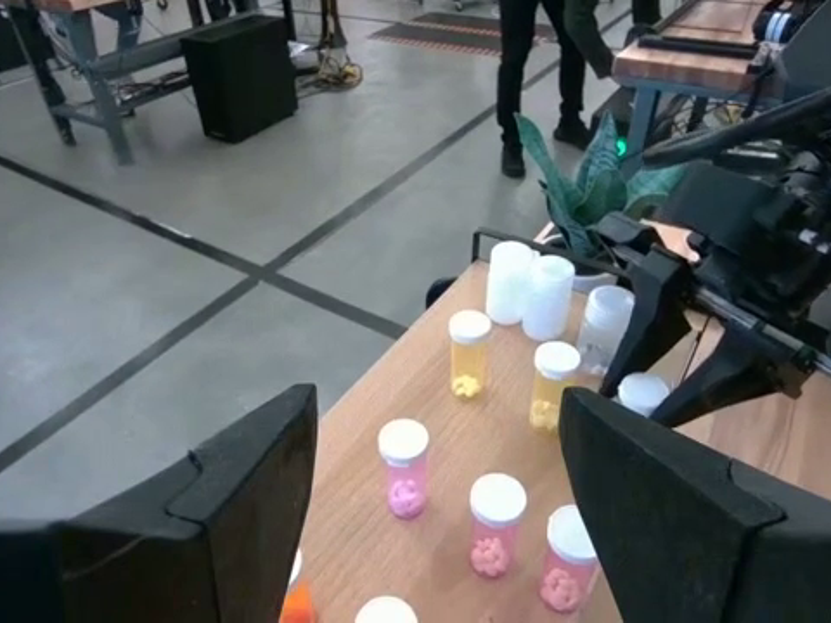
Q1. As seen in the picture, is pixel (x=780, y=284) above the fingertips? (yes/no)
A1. yes

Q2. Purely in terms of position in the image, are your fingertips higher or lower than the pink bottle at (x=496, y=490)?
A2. higher

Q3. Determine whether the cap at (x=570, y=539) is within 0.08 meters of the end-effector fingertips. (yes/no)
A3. no

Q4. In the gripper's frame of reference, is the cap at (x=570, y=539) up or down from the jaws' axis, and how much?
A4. down: 0.132 meters

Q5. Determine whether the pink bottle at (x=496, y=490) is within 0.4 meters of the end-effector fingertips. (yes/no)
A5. yes

